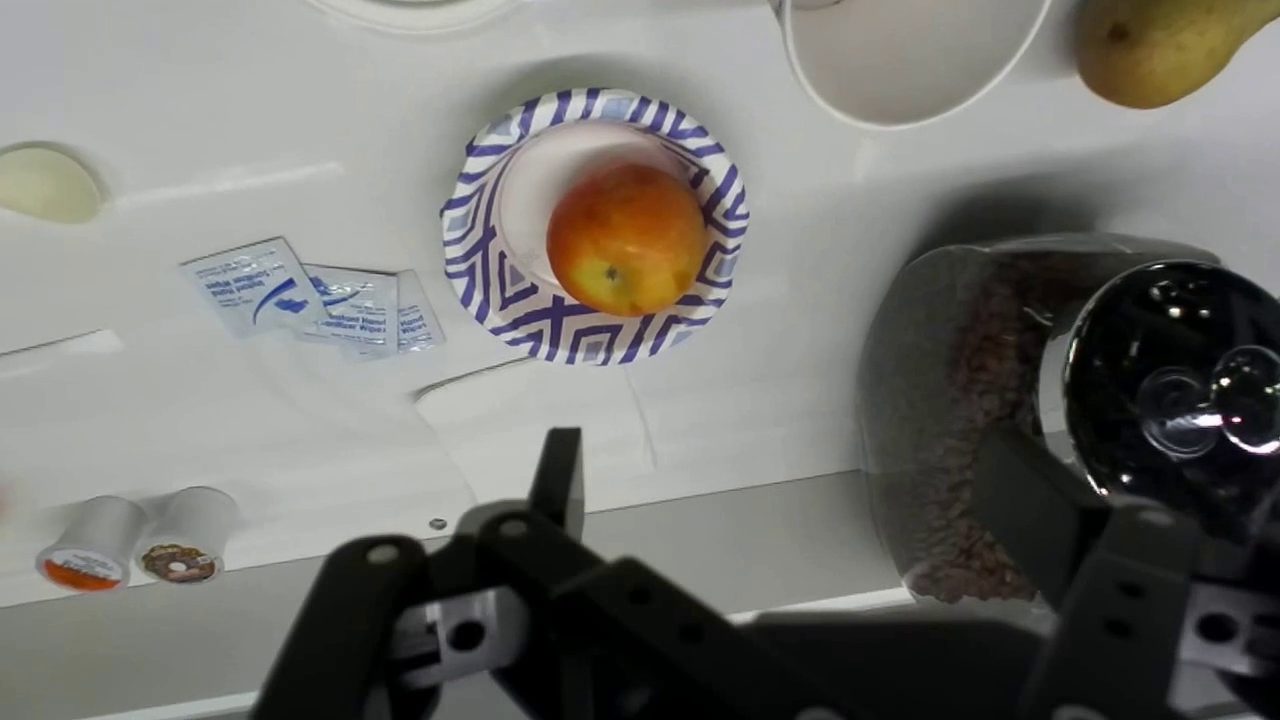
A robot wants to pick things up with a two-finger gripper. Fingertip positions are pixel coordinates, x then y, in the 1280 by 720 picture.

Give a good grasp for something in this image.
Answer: [[427, 234], [525, 223]]

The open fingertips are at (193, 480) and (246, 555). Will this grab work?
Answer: Yes

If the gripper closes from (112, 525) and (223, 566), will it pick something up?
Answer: No

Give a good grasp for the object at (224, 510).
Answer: [[143, 496], [250, 544]]

